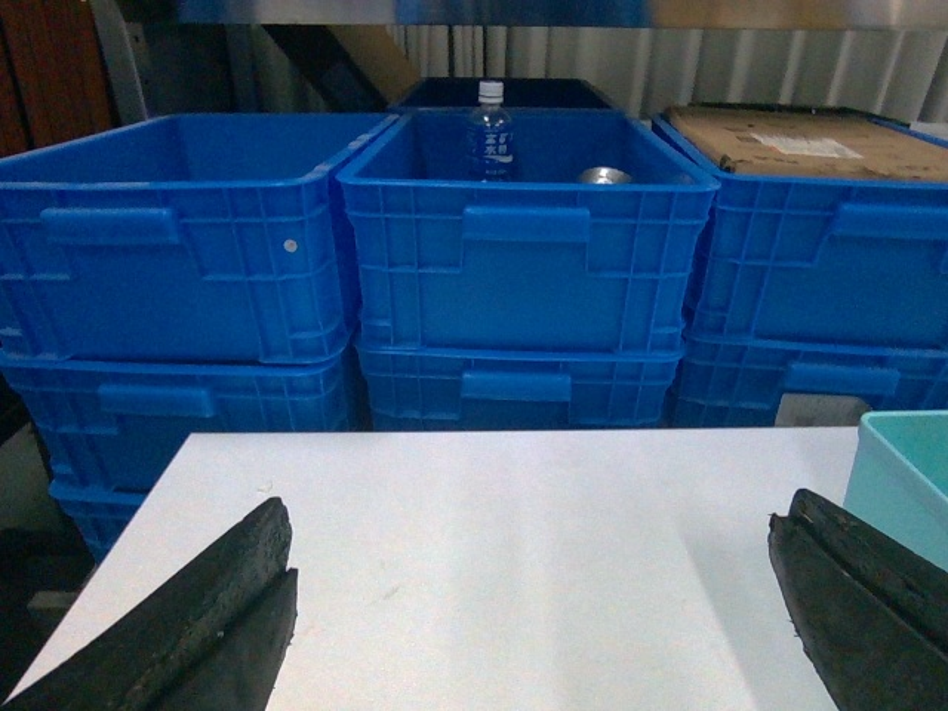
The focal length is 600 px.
the blue box at column 538, row 262 less than 200mm from the end effector fingertips
Write 1 for yes and 0 for no. 0
